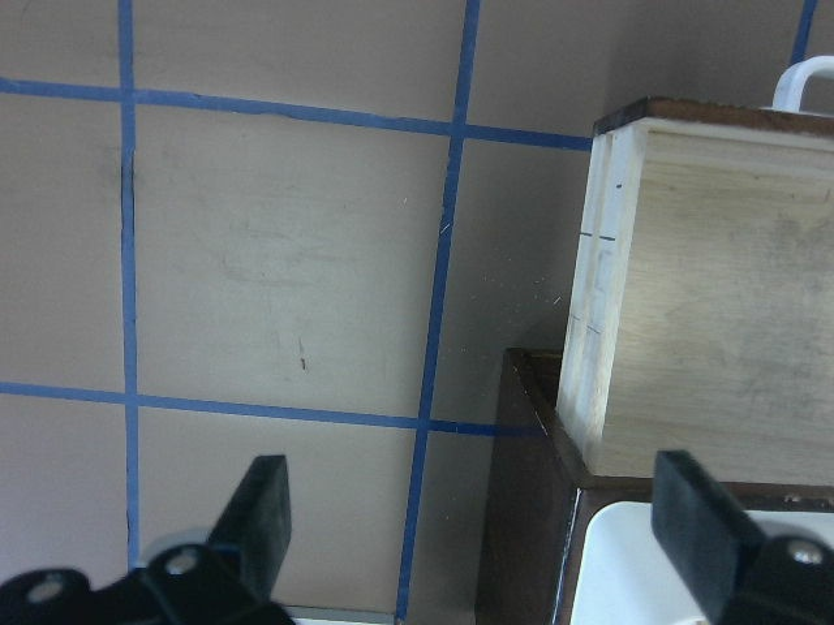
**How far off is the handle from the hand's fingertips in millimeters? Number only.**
270

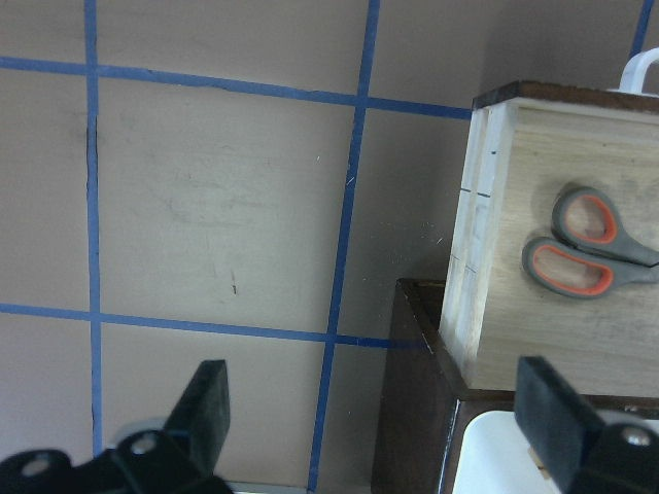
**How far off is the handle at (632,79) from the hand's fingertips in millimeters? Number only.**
259

